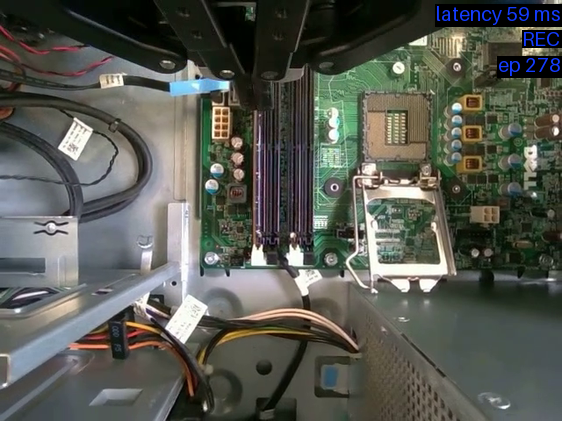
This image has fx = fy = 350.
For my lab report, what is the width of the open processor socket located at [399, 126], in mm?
about 40 millimeters
